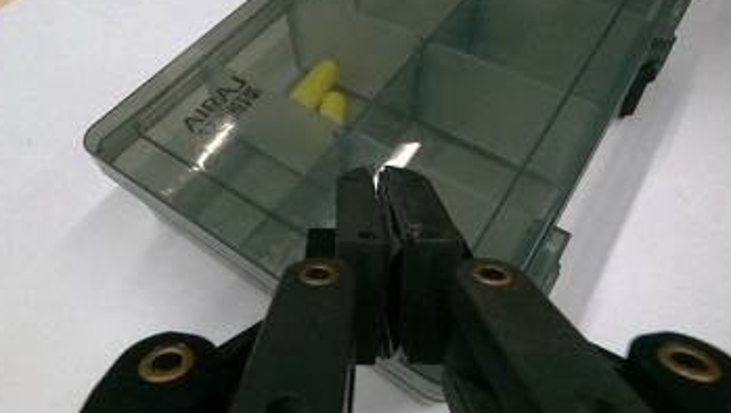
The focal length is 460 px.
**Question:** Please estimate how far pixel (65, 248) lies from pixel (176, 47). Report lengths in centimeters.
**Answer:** Roughly 11.8 cm.

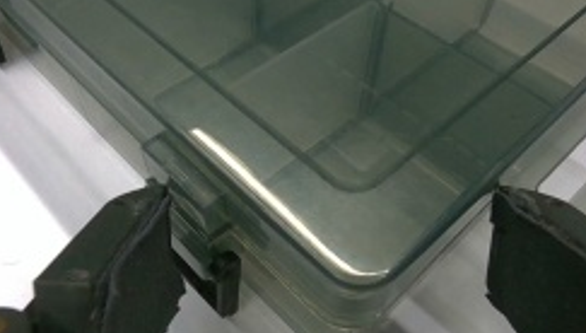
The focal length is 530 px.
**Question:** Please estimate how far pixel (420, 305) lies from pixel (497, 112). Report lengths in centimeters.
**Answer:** Roughly 5.0 cm.

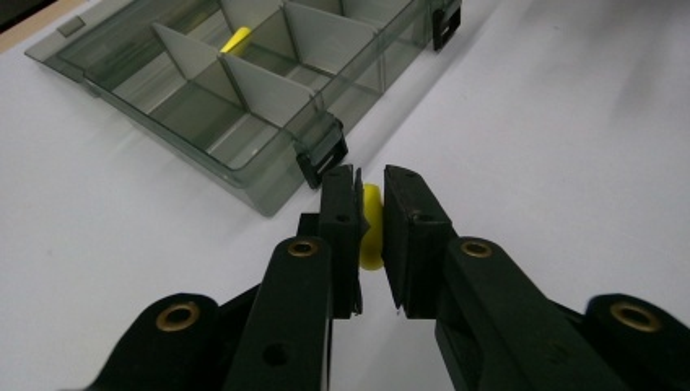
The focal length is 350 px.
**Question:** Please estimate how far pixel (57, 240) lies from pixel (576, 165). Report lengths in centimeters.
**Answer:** Roughly 26.2 cm.

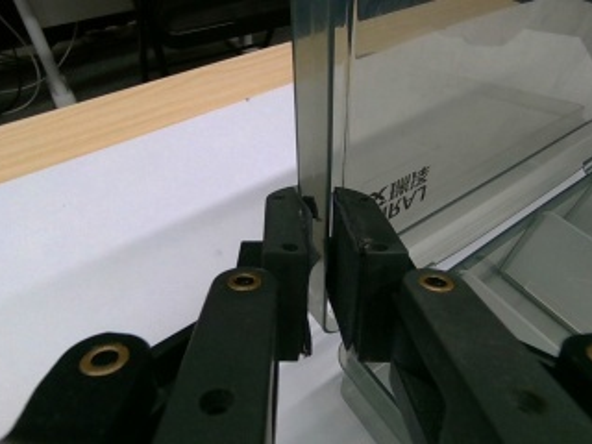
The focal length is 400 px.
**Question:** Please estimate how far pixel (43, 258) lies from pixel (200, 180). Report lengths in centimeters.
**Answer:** Roughly 8.6 cm.

